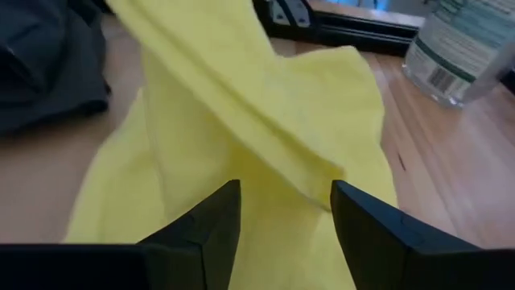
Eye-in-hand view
Is the dark grey garment @ <54, 89> still farther away than 17 cm along the line the tool tip is pointing? Reply YES or NO. Answer: NO
Relative to my gripper, is the yellow garment @ <247, 115> on the left or the right? Answer: left
Left or right of the claw is the dark grey garment @ <54, 89>? Answer: left
Forward distance along the approach axis, fingertips to the yellow garment @ <247, 115>? I need it in centimetres. Answer: 0.5
Would the jaws have to travel up or down in the wrist-cam image to be aimed directly at the dark grey garment @ <54, 89>? Answer: up
